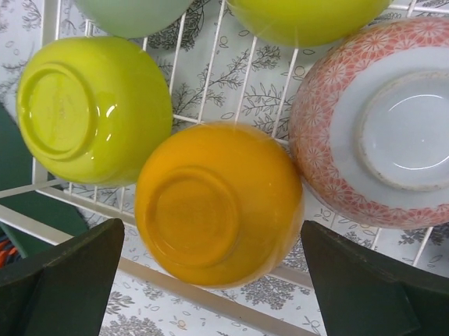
**Question:** Panning which way, left or right, would be sensible if you want the pale green bowl at pixel (132, 12) centred in the shot?
**Answer:** left

**Question:** Mirror this picture across its vertical midline: is the pale green bowl at pixel (132, 12) now left or right of centre?
**Answer:** right

